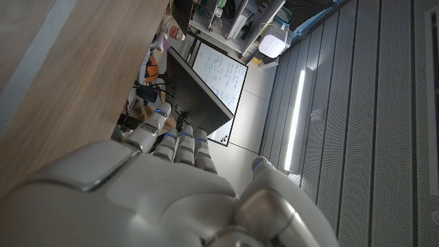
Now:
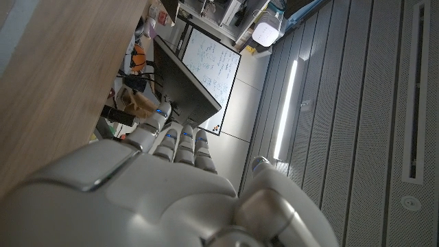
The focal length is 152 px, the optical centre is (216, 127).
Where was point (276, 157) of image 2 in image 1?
[287, 168]
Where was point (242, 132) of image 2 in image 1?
[250, 143]
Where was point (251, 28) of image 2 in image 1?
[257, 41]
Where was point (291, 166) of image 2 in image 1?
[304, 178]
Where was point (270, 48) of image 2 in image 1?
[277, 59]
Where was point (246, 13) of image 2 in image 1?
[252, 27]
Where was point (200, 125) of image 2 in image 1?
[208, 136]
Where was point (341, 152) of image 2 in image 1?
[357, 163]
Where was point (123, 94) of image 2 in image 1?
[134, 105]
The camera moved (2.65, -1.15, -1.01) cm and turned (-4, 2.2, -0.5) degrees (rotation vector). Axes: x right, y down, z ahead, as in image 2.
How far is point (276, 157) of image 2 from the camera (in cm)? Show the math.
Match in image 1: (287, 168)
Lens distortion: small
Without the rotation = (287, 168) rotated by (4, -2.2, 0.5) degrees = (279, 157)
Shift in x = 279 - 276 = 3 px, too small to triangulate
Depth ≈ 177.2 cm
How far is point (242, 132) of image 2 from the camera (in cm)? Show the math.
Match in image 1: (250, 143)
Lens distortion: small
Without the rotation = (250, 143) rotated by (4, -2.2, 0.5) degrees = (244, 133)
Shift in x = 244 - 242 = 2 px, too small to triangulate
Depth ≈ 247.0 cm
